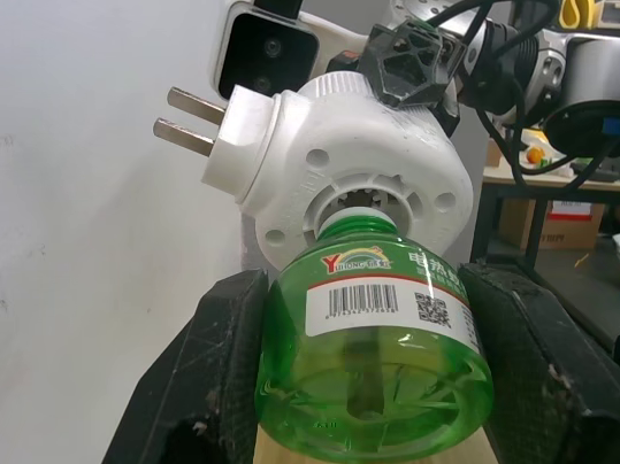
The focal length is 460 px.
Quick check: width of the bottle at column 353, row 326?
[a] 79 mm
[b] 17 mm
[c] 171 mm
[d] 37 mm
d
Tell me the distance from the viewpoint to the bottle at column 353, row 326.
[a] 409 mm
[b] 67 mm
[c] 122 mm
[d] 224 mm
b
